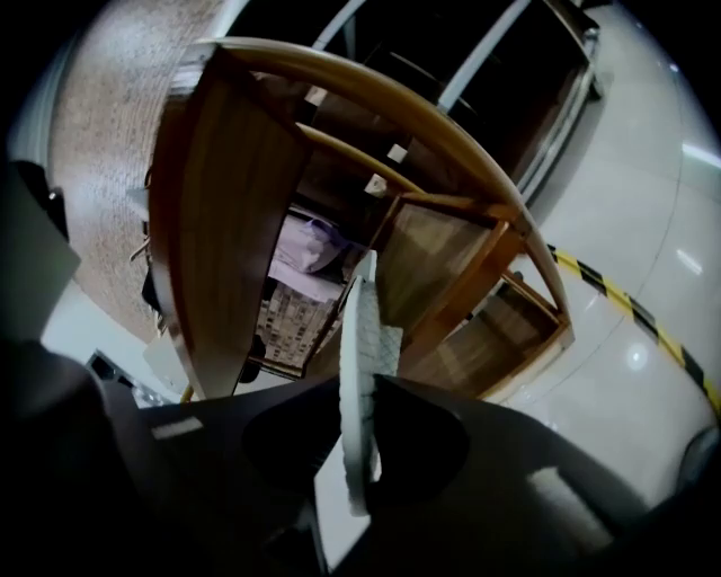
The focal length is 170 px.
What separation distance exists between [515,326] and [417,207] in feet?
1.396

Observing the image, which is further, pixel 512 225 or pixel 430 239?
pixel 430 239

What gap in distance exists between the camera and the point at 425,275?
0.589ft

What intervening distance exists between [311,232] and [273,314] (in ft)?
2.855

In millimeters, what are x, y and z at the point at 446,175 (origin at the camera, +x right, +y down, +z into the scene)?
(194, -260, 327)

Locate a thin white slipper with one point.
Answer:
(361,373)

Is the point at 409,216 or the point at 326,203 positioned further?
the point at 326,203

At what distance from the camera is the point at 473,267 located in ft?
0.338

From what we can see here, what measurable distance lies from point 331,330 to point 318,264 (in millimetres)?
203

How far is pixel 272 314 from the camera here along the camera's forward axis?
42.40 inches

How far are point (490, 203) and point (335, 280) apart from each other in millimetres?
558

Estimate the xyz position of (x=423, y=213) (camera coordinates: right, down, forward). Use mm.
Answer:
(92, -113, 239)

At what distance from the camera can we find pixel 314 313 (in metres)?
1.102

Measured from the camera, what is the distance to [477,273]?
102 millimetres

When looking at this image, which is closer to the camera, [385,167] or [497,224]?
[497,224]

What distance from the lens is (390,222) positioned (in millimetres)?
345

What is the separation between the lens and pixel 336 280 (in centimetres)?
62.6

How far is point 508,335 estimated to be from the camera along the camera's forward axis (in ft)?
1.244
